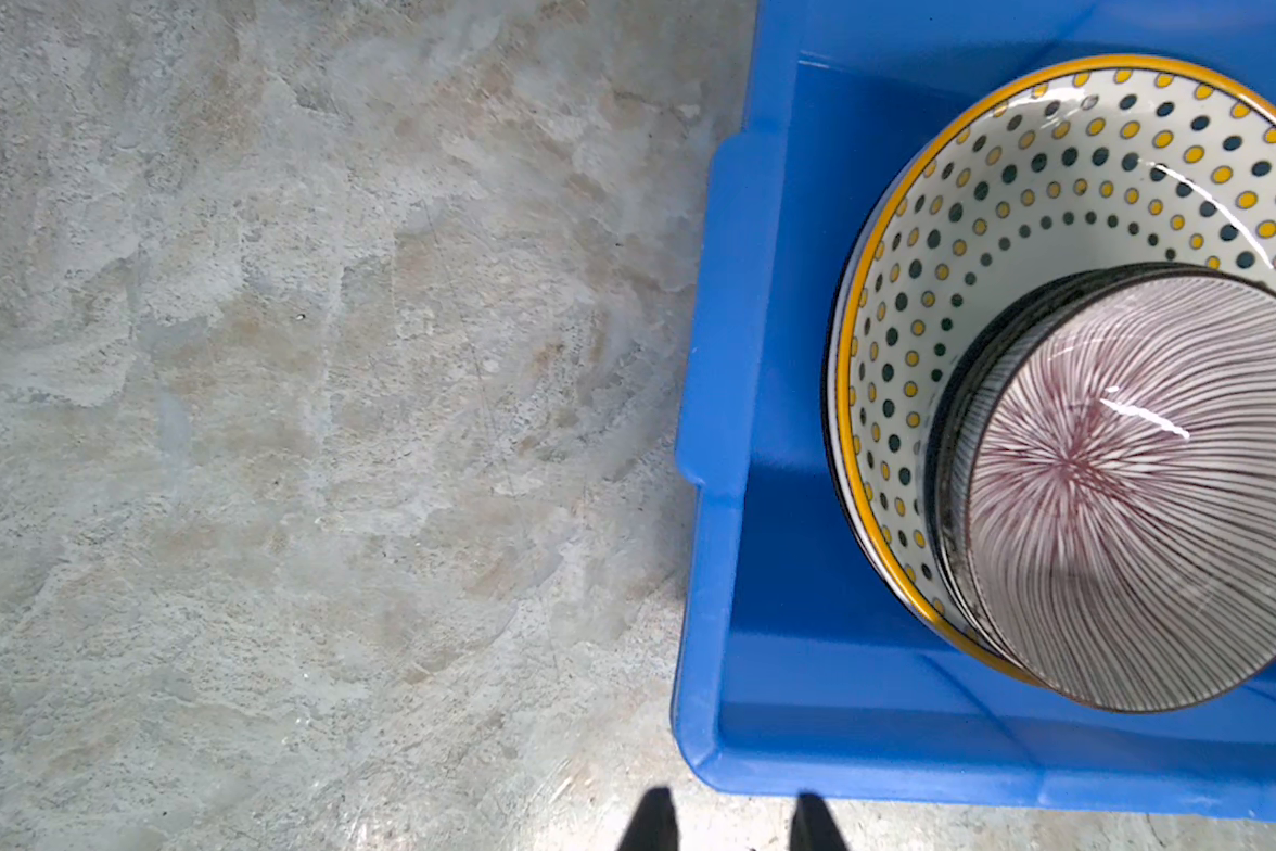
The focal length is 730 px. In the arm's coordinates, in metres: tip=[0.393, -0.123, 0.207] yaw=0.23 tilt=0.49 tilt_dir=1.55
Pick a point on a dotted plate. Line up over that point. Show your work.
Dotted plate: at (1124, 157)
Going straight down, the gripper lands at: (655, 548)
Gap right in the image: about 0.170 m
Gap up in the image: about 0.137 m
Image right, in the arm's axes = (cos(yaw), sin(yaw)) = (cos(0.23), sin(0.23)) = (0.974, 0.228)
Image up, in the arm's axes = (-sin(yaw), cos(yaw)) = (-0.228, 0.974)
Move = gap right * image right + gap up * image up = 0.170 * (0.974, 0.228) + 0.137 * (-0.228, 0.974) = (0.134, 0.172) m
New position = tip + move = (0.393, -0.123) + (0.134, 0.172) = (0.527, 0.049) m
Distance to move = sqrt(0.134^2 + 0.172^2) = 0.218 m
Lined up already (within 0.02 m)? 0.218 >= 0.02, so no
